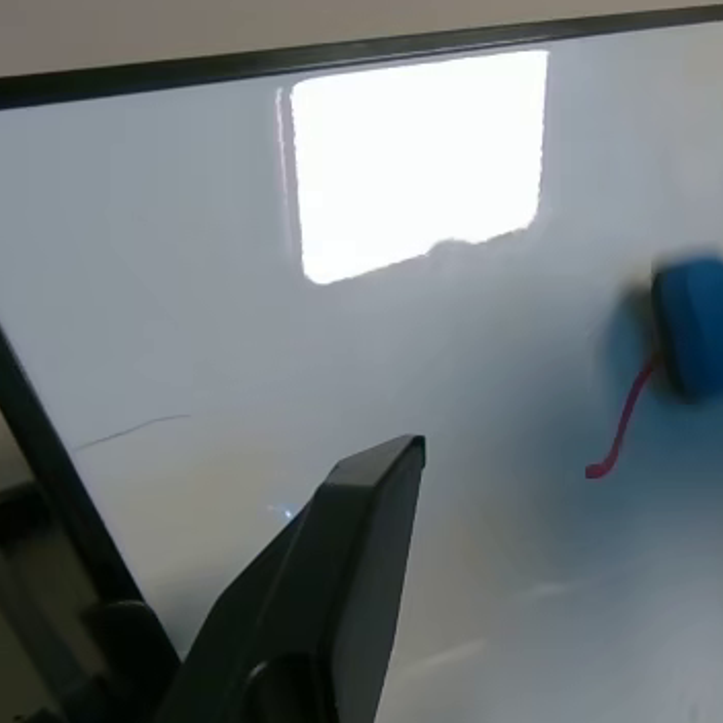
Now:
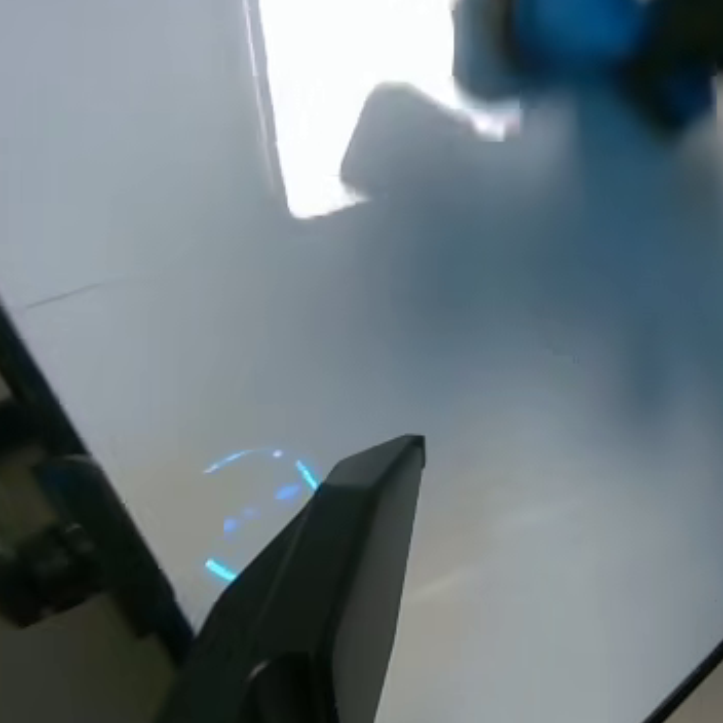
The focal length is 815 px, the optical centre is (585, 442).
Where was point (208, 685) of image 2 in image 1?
on the gripper
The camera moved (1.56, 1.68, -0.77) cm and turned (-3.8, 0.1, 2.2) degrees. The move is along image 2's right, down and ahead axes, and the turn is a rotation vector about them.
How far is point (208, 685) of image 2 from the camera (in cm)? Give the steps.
Same point in image 1: it moves with the camera, so can't triangulate
Estimated depth: about 7.3 cm
